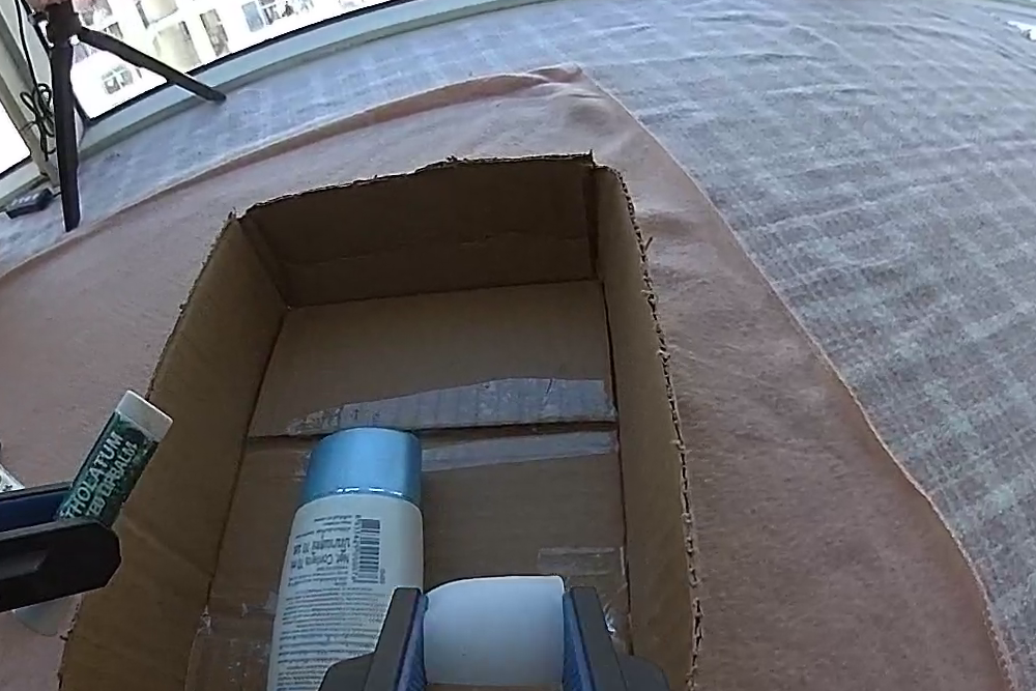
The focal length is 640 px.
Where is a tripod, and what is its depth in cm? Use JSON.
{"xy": [60, 25], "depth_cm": 35.2}
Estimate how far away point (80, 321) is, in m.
0.348
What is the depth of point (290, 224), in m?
0.266
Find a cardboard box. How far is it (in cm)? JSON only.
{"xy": [468, 305], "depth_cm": 28.4}
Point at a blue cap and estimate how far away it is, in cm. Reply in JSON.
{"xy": [371, 459], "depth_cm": 21.3}
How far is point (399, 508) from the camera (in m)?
0.202
